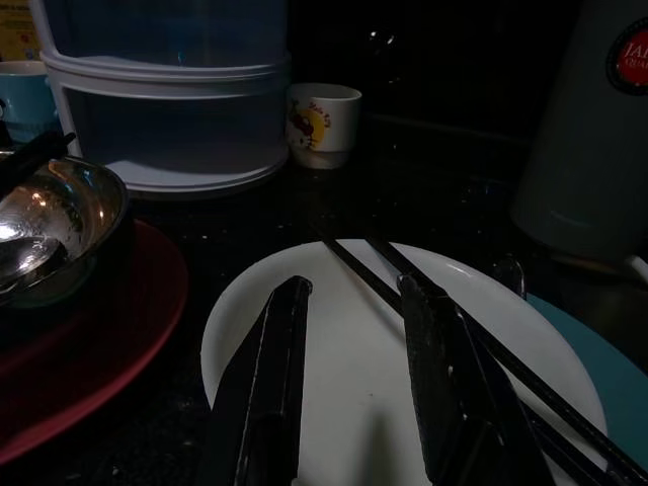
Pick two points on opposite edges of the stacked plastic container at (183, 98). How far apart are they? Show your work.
True size ≈ 20.1 cm
Edges: (55, 98), (285, 98)
Size in pixels = 285 - 55 = 230 px
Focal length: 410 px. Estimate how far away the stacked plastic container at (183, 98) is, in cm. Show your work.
Depth = focal length × true size / size in pixels = 410 × 20.1 / 230 = 35.8 cm
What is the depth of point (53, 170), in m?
0.237
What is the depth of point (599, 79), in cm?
28.8
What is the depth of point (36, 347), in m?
0.178
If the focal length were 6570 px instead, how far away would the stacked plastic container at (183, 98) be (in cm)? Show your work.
Depth = focal length × true size / size in pixels = 6570 × 20.1 / 230 = 574.2 cm
